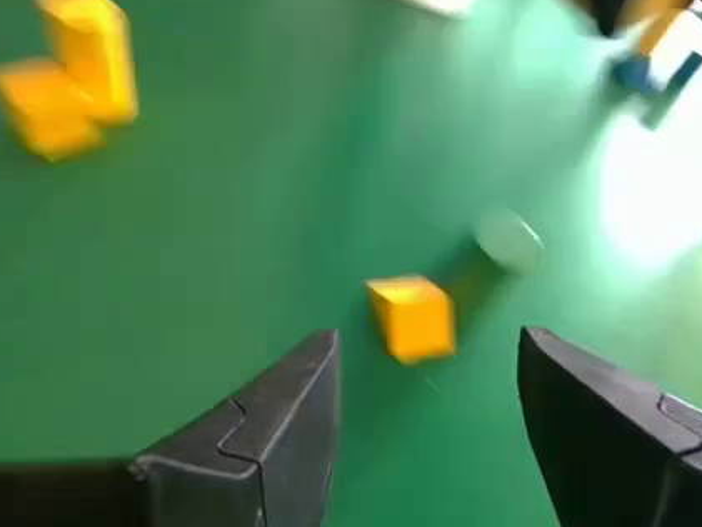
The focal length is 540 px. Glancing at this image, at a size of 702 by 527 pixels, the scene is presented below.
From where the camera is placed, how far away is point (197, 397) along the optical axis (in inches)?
9.24

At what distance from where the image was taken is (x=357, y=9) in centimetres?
42.6

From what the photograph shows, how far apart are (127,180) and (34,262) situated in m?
0.062

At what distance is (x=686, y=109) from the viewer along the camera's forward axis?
45.4cm

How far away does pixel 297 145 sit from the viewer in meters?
0.329

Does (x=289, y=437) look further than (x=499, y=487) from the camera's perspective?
No

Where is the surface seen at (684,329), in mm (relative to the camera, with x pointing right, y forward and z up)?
(199, 313, -39)

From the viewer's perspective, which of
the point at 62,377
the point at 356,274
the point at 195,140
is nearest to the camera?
the point at 62,377

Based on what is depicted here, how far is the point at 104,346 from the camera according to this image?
23.9cm

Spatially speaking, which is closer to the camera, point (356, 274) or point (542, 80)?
point (356, 274)

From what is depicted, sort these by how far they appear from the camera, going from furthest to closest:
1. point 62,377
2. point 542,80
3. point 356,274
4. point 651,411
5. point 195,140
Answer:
point 542,80 > point 195,140 > point 356,274 > point 62,377 > point 651,411

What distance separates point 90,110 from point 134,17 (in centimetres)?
10.7

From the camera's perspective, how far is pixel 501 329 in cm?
28.6

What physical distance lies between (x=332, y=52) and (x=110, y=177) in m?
0.183

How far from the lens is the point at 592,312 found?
30.5cm

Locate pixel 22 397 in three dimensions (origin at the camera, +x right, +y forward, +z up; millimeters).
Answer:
(-129, 221, -53)

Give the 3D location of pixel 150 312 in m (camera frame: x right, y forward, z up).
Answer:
(-0.090, 0.252, -0.022)

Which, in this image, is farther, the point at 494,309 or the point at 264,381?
the point at 494,309

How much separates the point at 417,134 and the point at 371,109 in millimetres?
35

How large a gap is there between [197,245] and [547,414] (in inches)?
8.65

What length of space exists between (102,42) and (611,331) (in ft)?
1.003

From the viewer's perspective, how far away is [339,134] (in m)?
0.342

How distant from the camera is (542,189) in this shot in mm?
355
